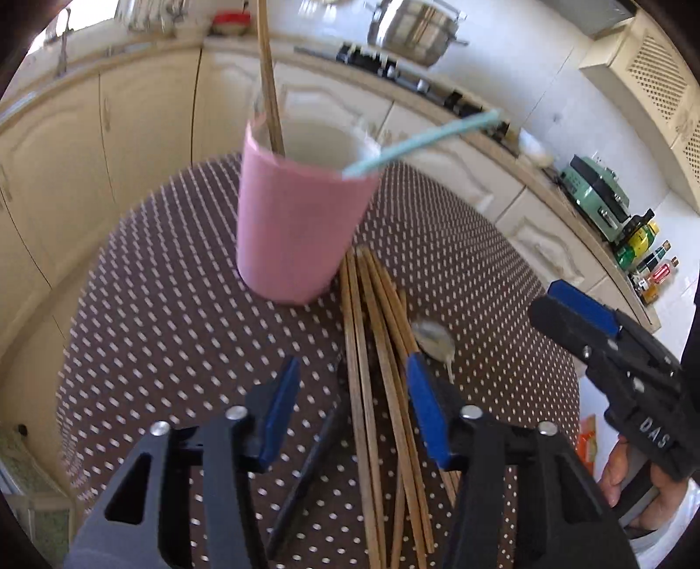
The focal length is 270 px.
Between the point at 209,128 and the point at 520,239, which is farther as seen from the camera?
the point at 209,128

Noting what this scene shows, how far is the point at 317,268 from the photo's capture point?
168 mm

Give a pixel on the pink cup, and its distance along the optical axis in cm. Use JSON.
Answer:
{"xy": [297, 228], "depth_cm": 13.3}

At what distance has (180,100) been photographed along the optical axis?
0.688 meters

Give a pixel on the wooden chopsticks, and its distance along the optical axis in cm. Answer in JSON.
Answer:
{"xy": [384, 350], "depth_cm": 17.9}

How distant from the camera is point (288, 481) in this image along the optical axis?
119mm

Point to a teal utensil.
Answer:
(419, 140)

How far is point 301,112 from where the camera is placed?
2.210ft

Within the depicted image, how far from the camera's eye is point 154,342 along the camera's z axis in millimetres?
134

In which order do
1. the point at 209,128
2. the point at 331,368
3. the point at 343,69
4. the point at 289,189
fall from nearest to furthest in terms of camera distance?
the point at 289,189 → the point at 331,368 → the point at 343,69 → the point at 209,128

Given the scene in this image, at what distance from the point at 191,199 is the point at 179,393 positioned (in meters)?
0.177

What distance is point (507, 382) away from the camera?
0.218 metres

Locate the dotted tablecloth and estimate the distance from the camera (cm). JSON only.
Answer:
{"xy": [174, 315], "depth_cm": 14.9}

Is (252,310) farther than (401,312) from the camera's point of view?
No

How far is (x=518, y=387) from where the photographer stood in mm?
220

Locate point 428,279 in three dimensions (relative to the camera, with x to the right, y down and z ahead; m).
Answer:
(0.075, -0.013, 0.258)

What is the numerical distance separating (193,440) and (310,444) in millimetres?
89

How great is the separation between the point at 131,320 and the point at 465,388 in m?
0.254

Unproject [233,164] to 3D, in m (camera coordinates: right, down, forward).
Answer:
(-0.134, -0.145, 0.259)

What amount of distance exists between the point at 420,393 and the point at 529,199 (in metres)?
0.703

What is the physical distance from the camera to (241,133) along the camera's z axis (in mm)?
799
